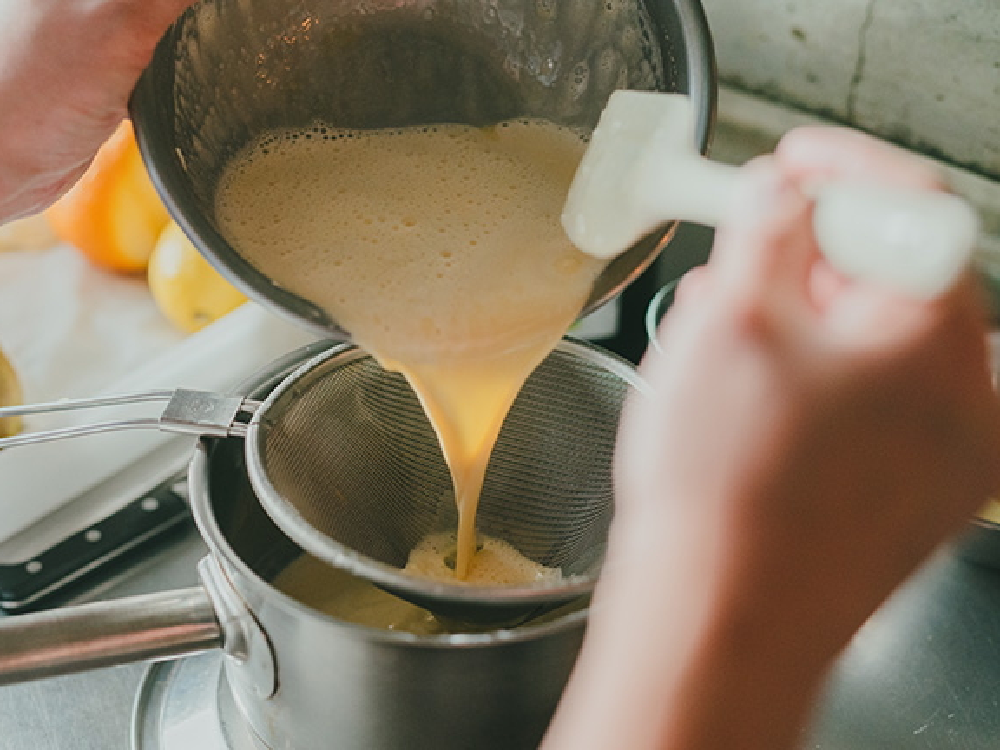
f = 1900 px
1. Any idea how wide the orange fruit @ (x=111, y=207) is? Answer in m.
Something like 0.073 m.
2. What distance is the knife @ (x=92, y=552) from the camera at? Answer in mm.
The knife @ (x=92, y=552) sits about 789 mm away.
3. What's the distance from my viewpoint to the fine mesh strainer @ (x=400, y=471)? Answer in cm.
About 79.5 cm from the camera.
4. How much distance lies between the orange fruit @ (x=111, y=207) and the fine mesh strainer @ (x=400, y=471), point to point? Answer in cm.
Approximately 22.7 cm.
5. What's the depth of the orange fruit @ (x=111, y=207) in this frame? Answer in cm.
92.2 cm or so.
